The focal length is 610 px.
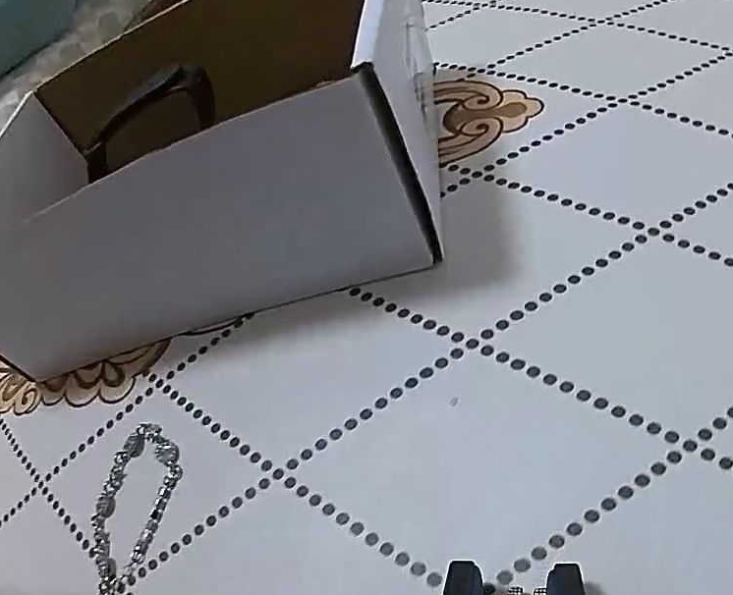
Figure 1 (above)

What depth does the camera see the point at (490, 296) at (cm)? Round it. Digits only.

17

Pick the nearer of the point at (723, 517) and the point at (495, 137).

point at (723, 517)

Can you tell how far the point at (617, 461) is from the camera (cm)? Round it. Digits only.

13

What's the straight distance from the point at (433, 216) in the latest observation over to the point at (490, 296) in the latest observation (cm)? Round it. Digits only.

3

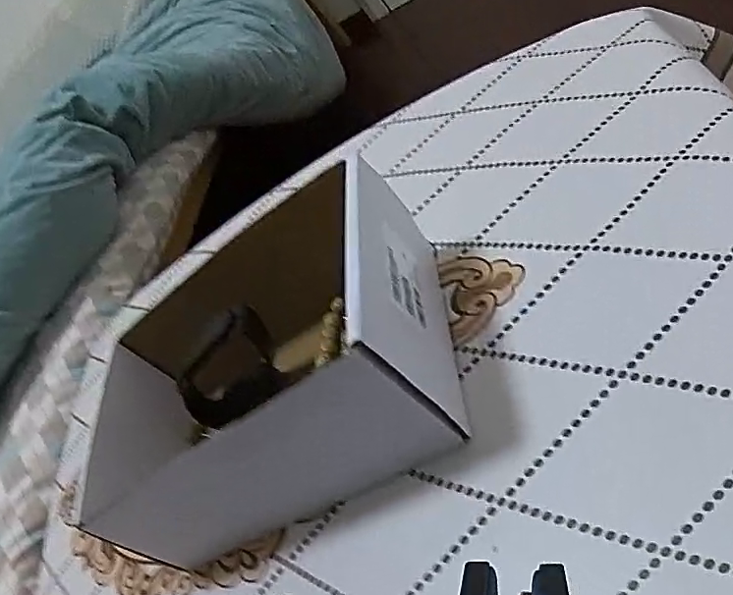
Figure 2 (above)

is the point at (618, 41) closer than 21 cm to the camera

No

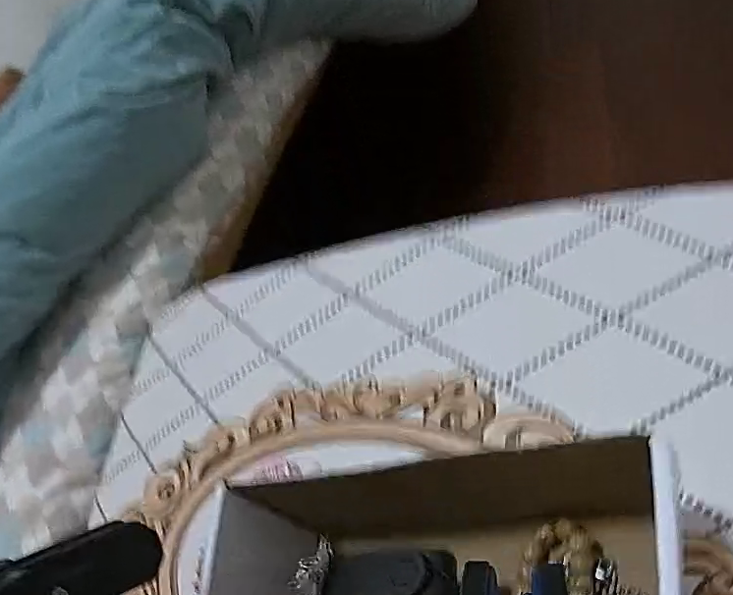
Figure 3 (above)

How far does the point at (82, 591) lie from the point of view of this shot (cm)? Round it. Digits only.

14

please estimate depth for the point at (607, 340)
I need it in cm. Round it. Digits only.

27

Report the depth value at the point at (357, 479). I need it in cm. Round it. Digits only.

22

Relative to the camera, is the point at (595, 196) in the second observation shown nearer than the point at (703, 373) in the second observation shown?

No

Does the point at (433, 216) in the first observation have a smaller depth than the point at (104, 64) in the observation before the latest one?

Yes

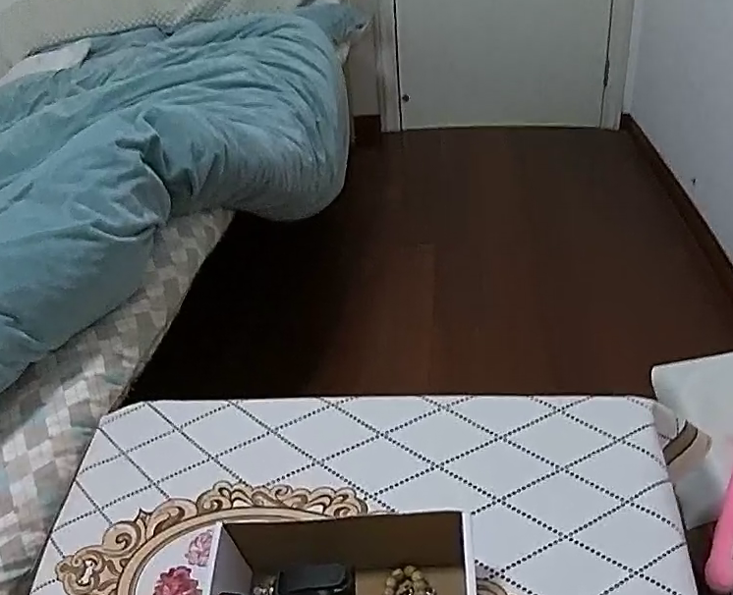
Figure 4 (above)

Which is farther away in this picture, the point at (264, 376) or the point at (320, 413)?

point at (264, 376)

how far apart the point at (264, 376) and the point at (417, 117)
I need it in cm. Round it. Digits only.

143

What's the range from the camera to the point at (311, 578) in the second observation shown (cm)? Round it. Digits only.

24

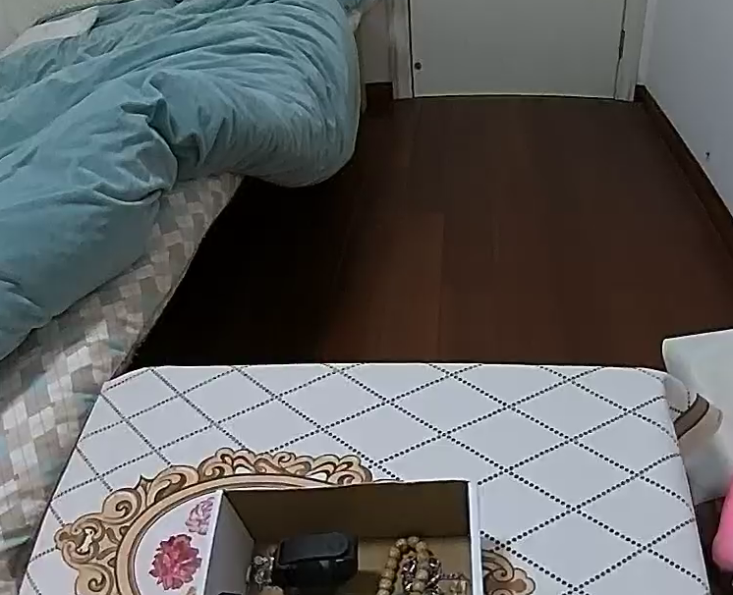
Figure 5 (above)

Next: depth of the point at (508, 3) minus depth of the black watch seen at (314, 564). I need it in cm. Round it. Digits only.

167

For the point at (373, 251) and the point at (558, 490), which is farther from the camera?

point at (373, 251)

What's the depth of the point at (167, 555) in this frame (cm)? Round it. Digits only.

45

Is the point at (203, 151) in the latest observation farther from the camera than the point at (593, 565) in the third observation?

Yes

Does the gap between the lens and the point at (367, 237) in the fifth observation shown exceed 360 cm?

No

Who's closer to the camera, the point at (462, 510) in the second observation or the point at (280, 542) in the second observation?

point at (462, 510) in the second observation

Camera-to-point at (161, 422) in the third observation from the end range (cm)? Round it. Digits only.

42

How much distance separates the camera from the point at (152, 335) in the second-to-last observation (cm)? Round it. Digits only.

80

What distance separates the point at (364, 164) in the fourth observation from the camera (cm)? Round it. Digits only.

218

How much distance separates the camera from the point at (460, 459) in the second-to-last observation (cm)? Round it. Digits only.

51

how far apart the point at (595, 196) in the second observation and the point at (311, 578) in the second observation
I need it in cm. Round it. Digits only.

21

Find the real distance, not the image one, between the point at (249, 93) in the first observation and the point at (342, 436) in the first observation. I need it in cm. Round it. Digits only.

17

